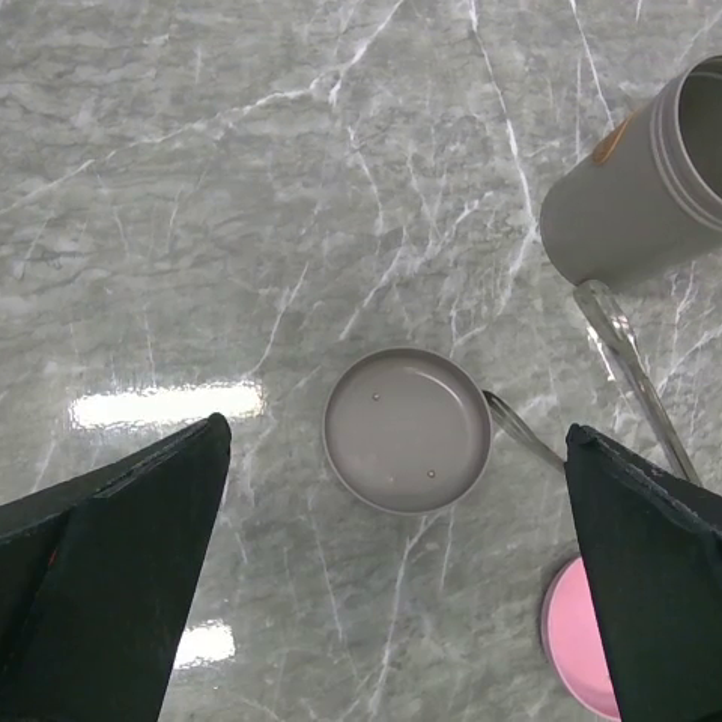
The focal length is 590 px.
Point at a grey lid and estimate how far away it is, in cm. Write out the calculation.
Position in the image: (405, 429)
Opposite edges: (324, 430), (491, 430)
Apparent size = 491 − 324 = 167 px
True size ≈ 11.6 cm
Depth = focal length × true size ÷ apparent size = 590 × 11.6 ÷ 167 = 41.0 cm
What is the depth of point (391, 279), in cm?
42.6
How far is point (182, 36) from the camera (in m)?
0.408
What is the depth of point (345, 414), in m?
0.394
